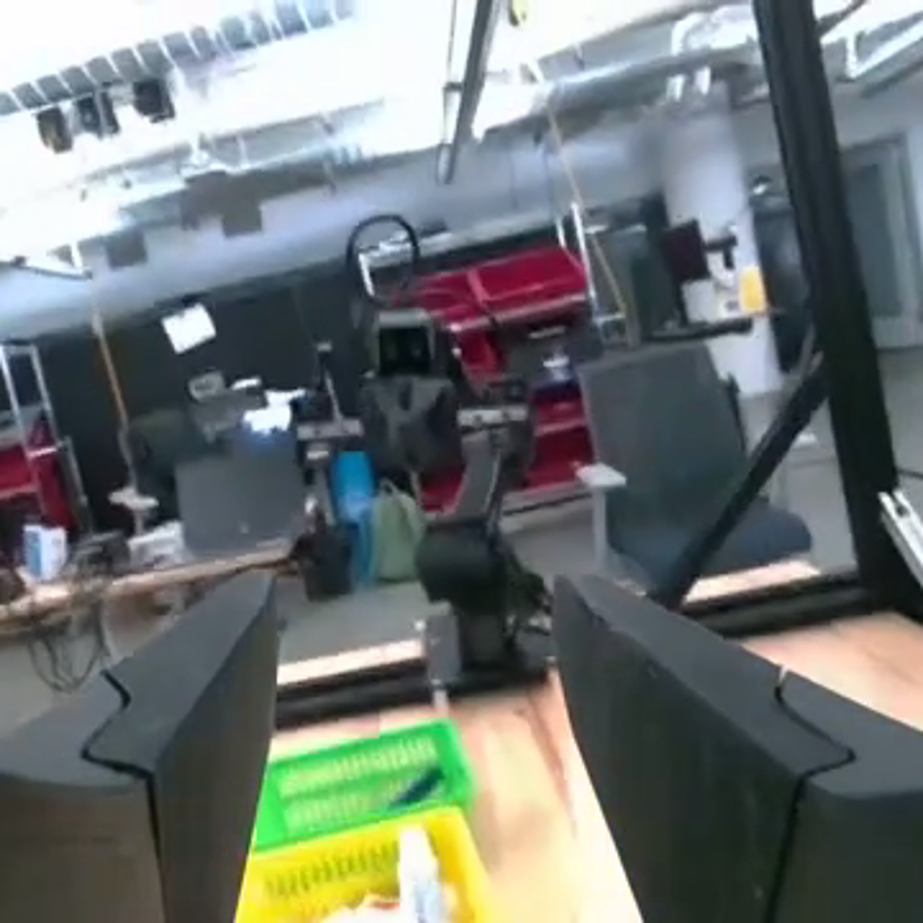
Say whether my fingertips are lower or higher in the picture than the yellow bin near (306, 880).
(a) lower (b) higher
(b) higher
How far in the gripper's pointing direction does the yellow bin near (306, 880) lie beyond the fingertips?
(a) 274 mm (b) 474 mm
(a) 274 mm
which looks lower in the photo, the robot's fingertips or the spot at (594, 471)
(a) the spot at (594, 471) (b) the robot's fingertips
(b) the robot's fingertips
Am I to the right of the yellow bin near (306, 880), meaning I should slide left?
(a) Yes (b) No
(a) Yes
